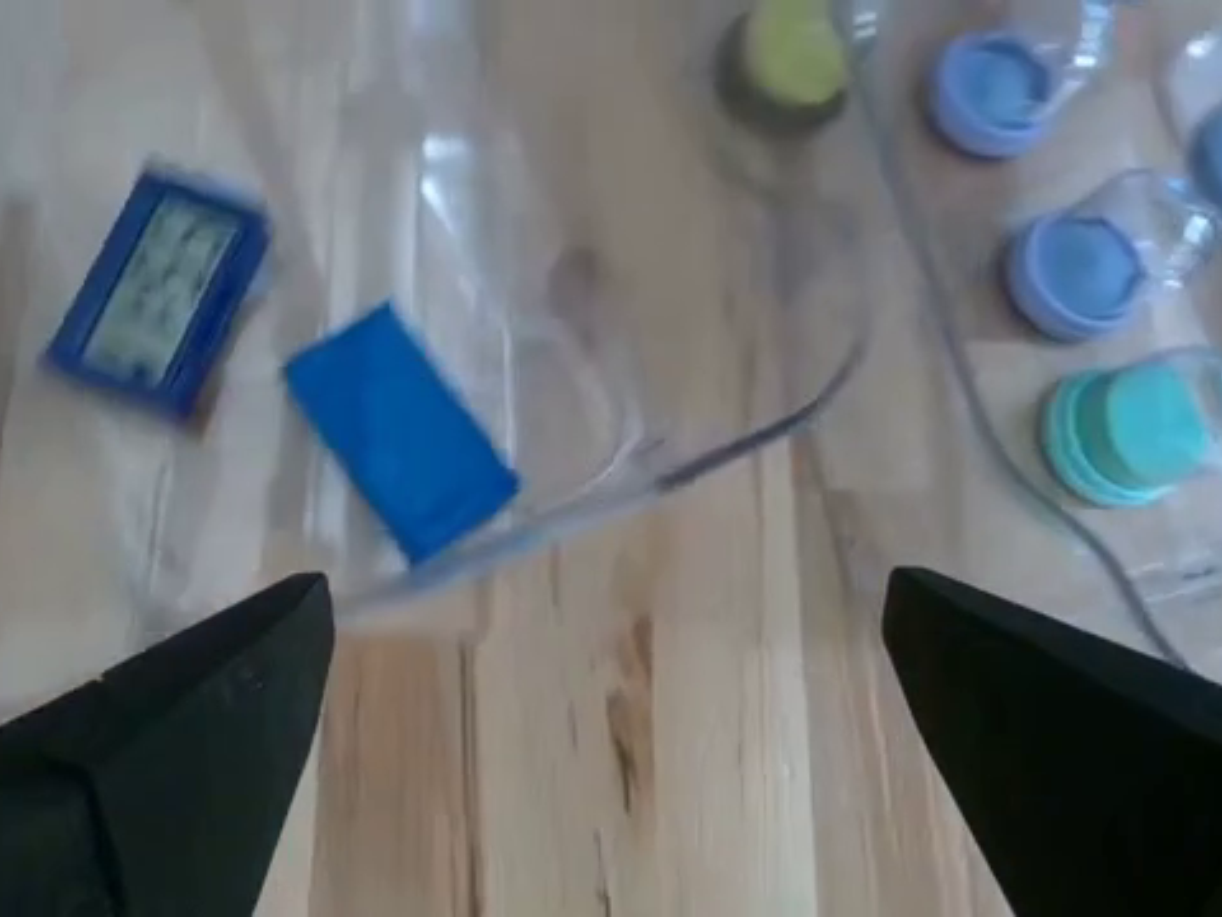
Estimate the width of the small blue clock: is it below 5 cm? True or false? True.
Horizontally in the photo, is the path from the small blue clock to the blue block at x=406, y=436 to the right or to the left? Right.
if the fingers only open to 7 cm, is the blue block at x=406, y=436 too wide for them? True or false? False.
